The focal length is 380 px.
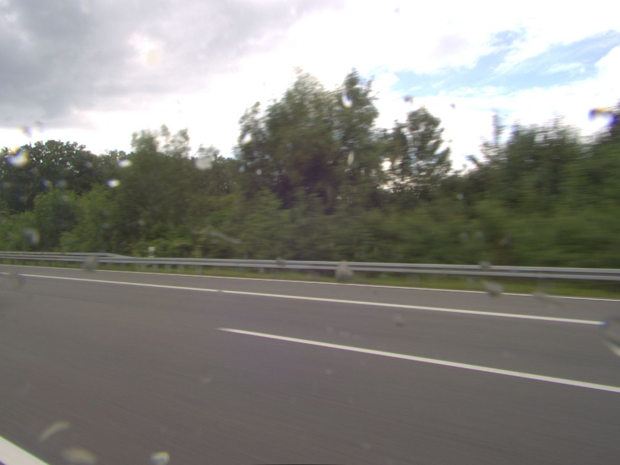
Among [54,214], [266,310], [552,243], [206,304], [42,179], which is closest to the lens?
[266,310]

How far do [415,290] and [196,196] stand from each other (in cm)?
1561

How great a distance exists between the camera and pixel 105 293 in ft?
35.8

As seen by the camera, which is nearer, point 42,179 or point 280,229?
point 280,229

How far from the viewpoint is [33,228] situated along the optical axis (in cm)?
3059

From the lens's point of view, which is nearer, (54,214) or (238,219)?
(238,219)

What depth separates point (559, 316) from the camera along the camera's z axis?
781 cm

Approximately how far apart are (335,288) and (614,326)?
714 cm

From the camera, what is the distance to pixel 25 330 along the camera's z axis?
6.29 metres

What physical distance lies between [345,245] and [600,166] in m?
15.7

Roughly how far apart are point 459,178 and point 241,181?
16560 mm

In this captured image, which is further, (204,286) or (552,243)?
(552,243)

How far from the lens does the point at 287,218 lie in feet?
67.4

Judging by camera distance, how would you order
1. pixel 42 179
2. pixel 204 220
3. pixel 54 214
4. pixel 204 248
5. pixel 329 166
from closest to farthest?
pixel 204 248 < pixel 204 220 < pixel 329 166 < pixel 54 214 < pixel 42 179

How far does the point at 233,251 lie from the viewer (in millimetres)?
23460

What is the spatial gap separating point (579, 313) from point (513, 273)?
4.07 metres

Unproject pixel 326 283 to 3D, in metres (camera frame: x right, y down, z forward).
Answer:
(0.61, 1.81, 14.04)

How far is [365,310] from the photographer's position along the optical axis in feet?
27.5

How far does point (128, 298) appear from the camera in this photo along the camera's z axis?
988 cm

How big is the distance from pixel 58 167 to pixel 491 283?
89.2 metres

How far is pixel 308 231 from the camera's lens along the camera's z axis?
20.2 meters

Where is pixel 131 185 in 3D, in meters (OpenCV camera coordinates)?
(-12.05, -3.08, 25.31)

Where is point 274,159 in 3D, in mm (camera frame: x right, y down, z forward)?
(-2902, -5740, 31381)
